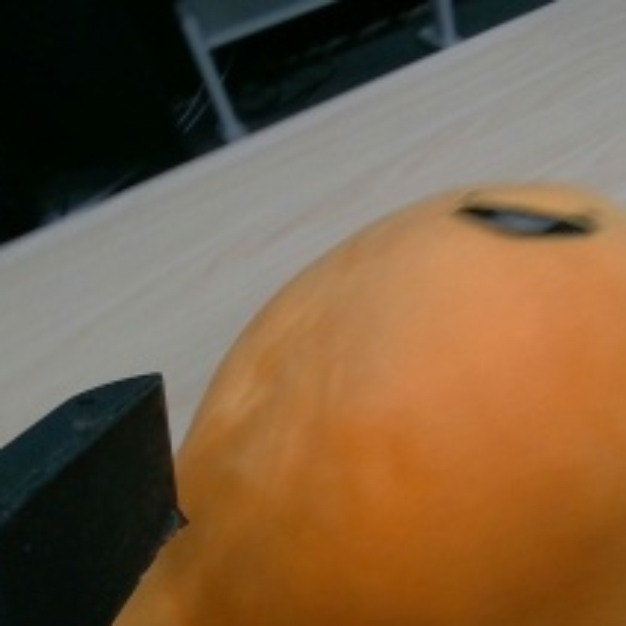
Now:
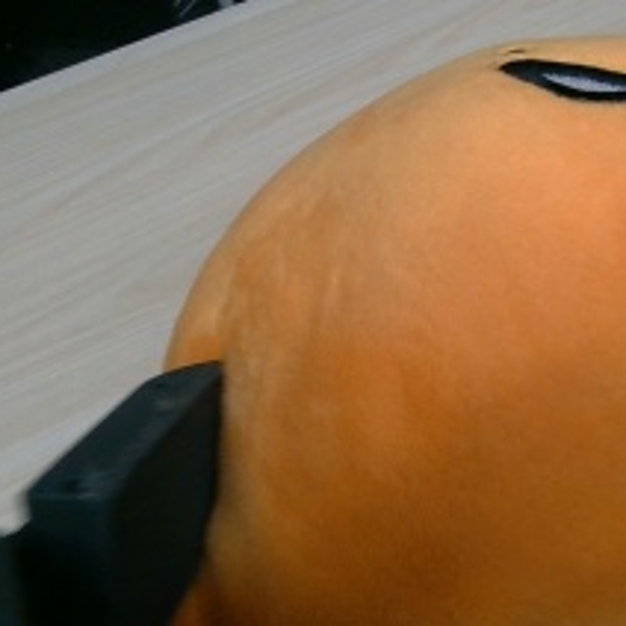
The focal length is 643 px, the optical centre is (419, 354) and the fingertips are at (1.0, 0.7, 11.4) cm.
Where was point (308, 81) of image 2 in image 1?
[296, 208]
